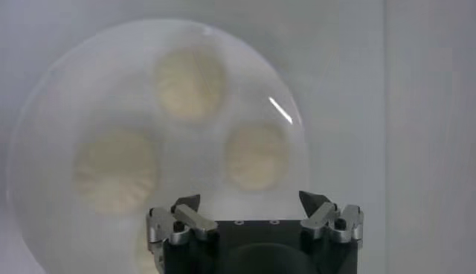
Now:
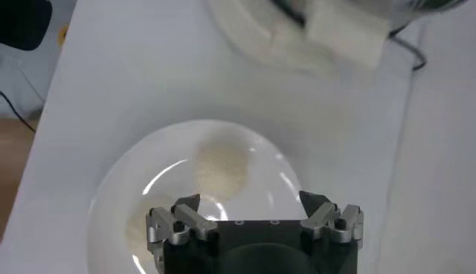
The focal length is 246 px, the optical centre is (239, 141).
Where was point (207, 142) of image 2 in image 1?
[166, 52]
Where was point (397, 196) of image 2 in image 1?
[396, 102]
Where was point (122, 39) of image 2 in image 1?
out of view
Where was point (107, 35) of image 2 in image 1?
out of view
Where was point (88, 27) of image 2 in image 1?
out of view
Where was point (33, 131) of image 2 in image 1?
out of view
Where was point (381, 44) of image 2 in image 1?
out of view
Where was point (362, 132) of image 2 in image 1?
[346, 36]
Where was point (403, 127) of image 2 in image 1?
[387, 29]
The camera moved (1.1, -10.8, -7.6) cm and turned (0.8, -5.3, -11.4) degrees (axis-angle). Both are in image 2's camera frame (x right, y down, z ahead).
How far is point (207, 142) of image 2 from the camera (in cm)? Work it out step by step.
Same point in image 1: (166, 52)
Lens distortion: small
With the camera's turn undone = (166, 52) rotated by (-0.8, 5.3, 11.4) degrees = (208, 47)
Shift in y = 47 - 142 = -95 px
Pixels from centre = 47 - 141 = -94 px
Depth = (focal length * move down - pixels from centre * move ahead) / shift = (246 * (-10.8) - (-94) * (-7.6)) / (-95) = (-2656.8 - 714.4) / (-95) = -3371.2 / (-95) = 35.5 cm
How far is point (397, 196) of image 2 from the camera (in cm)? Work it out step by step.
Same point in image 1: (396, 102)
Lens distortion: small
With the camera's turn undone = (396, 102) rotated by (-0.8, 5.3, 11.4) degrees = (435, 139)
Shift in y = 139 - 196 = -57 px
Pixels from centre = 139 - 141 = -2 px
Depth = (focal length * move down - pixels from centre * move ahead) / shift = (246 * (-10.8) - (-2) * (-7.6)) / (-57) = (-2656.8 - 15.2) / (-57) = -2672 / (-57) = 46.9 cm
